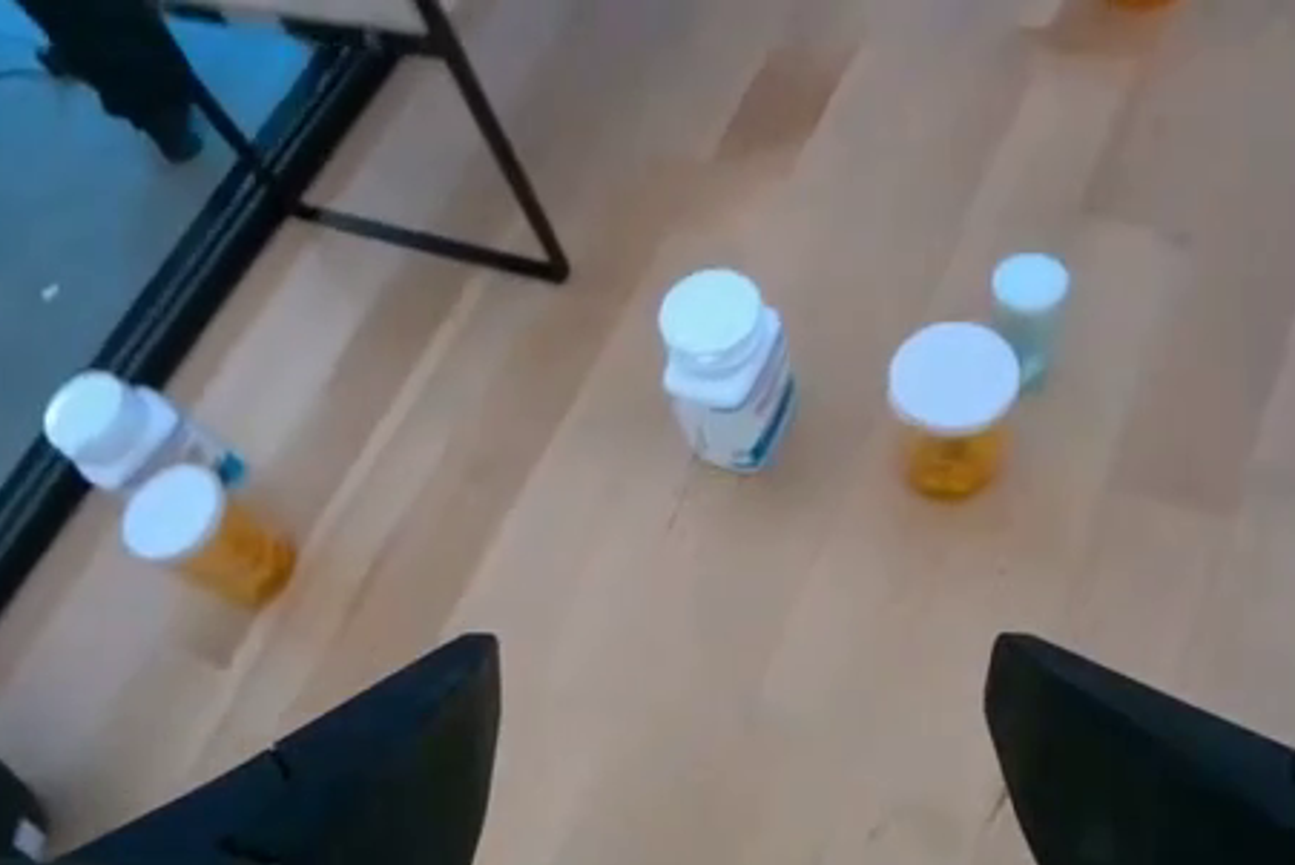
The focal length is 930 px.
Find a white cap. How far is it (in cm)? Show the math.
Pixel: (954, 372)
Endpoints: (891, 379), (1017, 379)
Span in the image = 1017 − 891 = 126 px
True span ≈ 4.4 cm
Distance = focal length × true span / span in the image = 930 × 4.4 / 126 = 32.5 cm
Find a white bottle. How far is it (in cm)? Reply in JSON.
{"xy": [719, 326], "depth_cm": 34.7}
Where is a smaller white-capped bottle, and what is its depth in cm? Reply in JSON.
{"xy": [1032, 283], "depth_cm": 34.6}
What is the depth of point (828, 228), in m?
0.459
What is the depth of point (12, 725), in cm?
45.4
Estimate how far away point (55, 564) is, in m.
0.490
